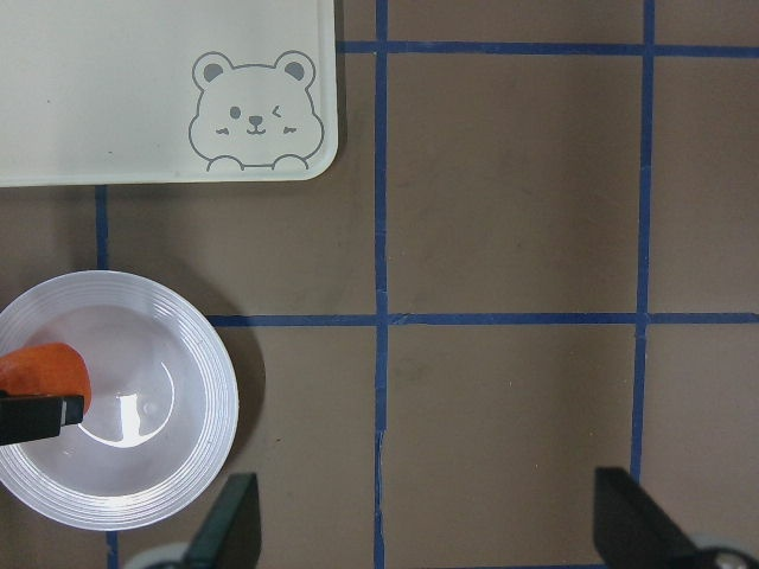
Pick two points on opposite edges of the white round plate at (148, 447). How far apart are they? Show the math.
True size ≈ 22.0 cm
Edges: (119, 273), (119, 529)
Size in the image = 529 - 273 = 256 px
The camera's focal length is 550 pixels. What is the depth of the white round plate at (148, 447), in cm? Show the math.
Distance = focal length × true size / size in the image = 550 × 22.0 / 256 = 47.3 cm
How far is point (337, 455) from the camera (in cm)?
50.6
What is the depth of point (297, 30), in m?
0.475
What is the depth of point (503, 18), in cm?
48.3
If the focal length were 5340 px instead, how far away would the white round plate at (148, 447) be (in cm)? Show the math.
Distance = focal length × true size / size in the image = 5340 × 22.0 / 256 = 458.9 cm
